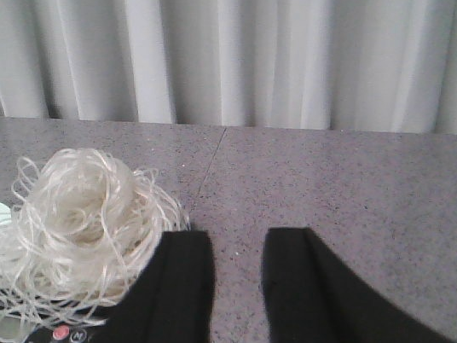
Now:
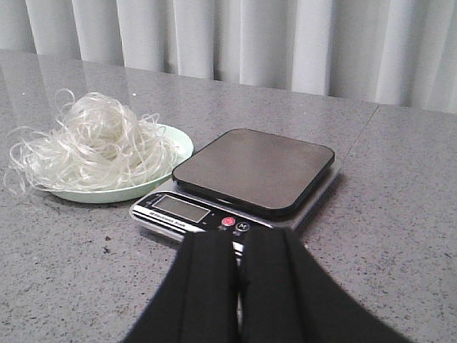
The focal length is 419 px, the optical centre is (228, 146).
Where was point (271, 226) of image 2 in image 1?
hidden
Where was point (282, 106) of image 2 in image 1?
[128, 142]
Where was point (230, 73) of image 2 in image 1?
[68, 107]
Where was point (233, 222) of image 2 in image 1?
[66, 329]
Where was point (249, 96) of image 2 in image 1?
[91, 135]
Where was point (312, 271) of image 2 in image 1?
on the gripper
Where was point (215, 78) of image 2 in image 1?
[51, 112]
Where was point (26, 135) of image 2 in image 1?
out of view
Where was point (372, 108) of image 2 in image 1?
[219, 132]
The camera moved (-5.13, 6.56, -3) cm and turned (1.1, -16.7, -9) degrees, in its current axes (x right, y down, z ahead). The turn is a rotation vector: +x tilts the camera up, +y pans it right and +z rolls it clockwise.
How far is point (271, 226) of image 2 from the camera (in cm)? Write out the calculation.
In image 1: hidden, so can't triangulate
Depth ~ 37.2 cm
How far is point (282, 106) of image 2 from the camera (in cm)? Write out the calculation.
In image 1: (128, 142)
Lens distortion: small
Without the rotation = (128, 142) rotated by (-1.1, 16.7, 9) degrees = (253, 144)
Parallax in y = 144 - 106 = 38 px
Pixels from centre = 144 - 146 = -2 px
Depth = (focal length * move down - pixels from centre * move ahead) / parallax = (419 * 6.56 - (-2) * (-3)) / 38 = (2748.64 - 6) / 38 = 2742.64 / 38 = 72.2 cm
